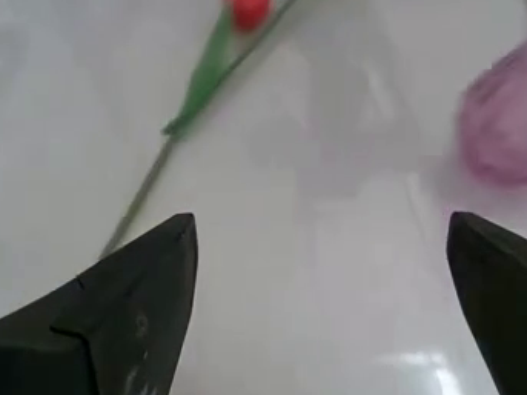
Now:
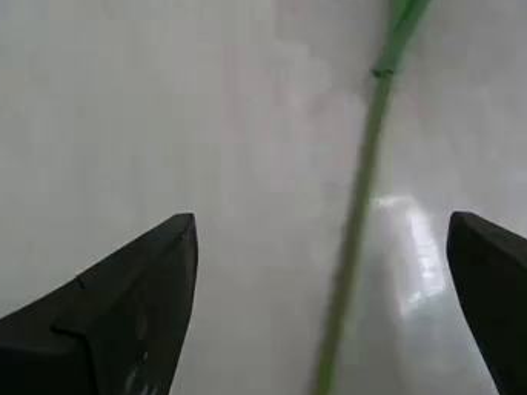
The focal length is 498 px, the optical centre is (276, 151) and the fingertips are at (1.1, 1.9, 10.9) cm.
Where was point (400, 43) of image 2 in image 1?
[187, 119]
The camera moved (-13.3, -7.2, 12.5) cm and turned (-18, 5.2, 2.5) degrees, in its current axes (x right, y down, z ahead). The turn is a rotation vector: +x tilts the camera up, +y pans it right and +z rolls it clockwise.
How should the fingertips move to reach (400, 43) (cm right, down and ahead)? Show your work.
Match in image 1: (187, 119)
Lens distortion: small
With the camera's turn undone = (187, 119) rotated by (18, -5.2, -2.5) degrees = (126, -44)
Parallax in x = 126 - 400 = -274 px
Pixels from centre = 126 - 276 = -150 px
Depth = (focal length * move right - pixels from centre * move ahead) / parallax = (498 * (-13.3) - (-150) * 12.5) / (-274) = (-6623.4 - (-1875)) / (-274) = -4748.4 / (-274) = 17.3 cm
Right of the camera = (x - centre x) * depth / focal length = (400 - 276) * 17.3 / 498 = 4.3 cm
Down from the camera = (y - centre y) * depth / focal length = (43 - 151) * 17.3 / 498 = -3.8 cm
Offset = (right, down, depth) - fingertips = (4.3, -3.8, 17.3) - (1.1, 1.9, 10.9) = (3.2, -5.7, 6.4) cm
Is that point where the fingertips would close? no
